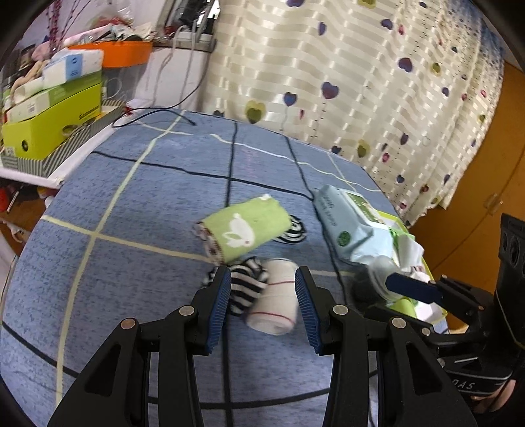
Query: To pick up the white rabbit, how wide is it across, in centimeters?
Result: 3.1
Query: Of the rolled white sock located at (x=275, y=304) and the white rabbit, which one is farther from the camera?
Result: white rabbit
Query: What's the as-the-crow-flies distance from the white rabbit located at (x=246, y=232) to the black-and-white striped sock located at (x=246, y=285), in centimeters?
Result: 7.5
